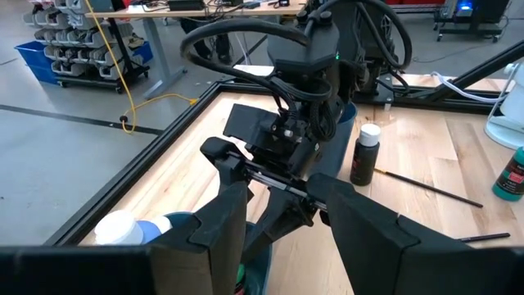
With the least rotation, the arm should get the dark paint bottle at (366, 144) off the edge of the image. Should the camera yaw left or right?
left
Would a robot be mistaken if it reported that the slim blue bottle at (508, 187) appears left of the dark paint bottle at (366, 144) in the camera image?
yes
Bucketing x into two bins where bin 0 is the right half, which does the slim blue bottle at (508, 187) fall in, column 1 or column 0?
column 0
